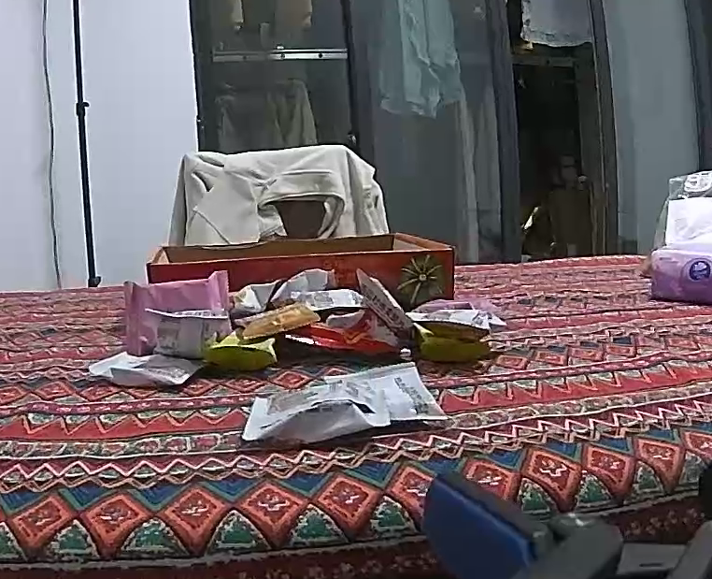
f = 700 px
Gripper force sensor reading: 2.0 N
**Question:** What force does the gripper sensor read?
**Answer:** The gripper force sensor reads 2.0 N.

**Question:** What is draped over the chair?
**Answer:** a cream-white garment

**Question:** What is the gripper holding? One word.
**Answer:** Nothing

**Question:** The point at (648, 436) is it farther from camera than the snack packets at (316, 335)? Yes or no?
**Answer:** no

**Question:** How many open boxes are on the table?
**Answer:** one

**Question:** Less than 91 cm from the camera: is that where the red box at (304, 260) is? Yes or no?
**Answer:** yes

**Question:** Let me know the depth of the spot at (42, 433). In cm, please.
**Answer:** 39.0

**Question:** Along the viewing direction, how far away is the silver packet at (341, 405)? In cm, please.
**Answer:** 38.2

